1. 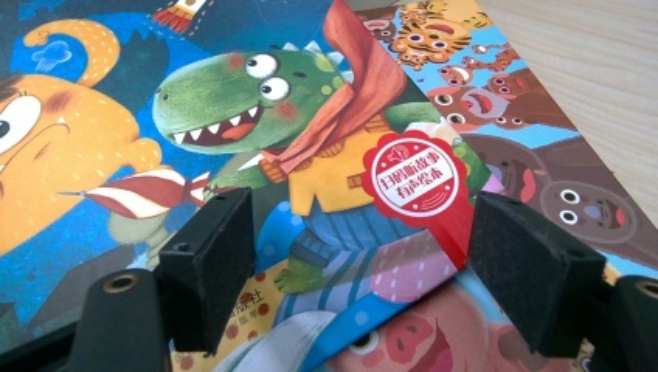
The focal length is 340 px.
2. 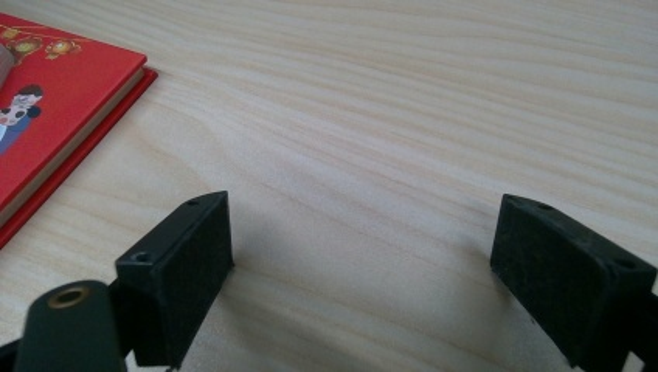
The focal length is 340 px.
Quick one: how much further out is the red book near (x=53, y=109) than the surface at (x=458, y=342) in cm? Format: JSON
{"result_cm": 2.6}
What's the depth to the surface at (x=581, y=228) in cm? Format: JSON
{"result_cm": 6.8}
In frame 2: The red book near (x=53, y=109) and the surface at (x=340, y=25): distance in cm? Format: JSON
{"result_cm": 11.9}
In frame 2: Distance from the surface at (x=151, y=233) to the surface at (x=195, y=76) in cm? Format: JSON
{"result_cm": 9.4}
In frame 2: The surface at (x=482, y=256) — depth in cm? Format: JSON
{"result_cm": 10.3}
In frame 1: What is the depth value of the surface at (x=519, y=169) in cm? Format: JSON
{"result_cm": 13.2}
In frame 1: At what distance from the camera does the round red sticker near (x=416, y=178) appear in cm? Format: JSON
{"result_cm": 10.4}
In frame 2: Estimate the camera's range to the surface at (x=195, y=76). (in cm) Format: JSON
{"result_cm": 14.0}
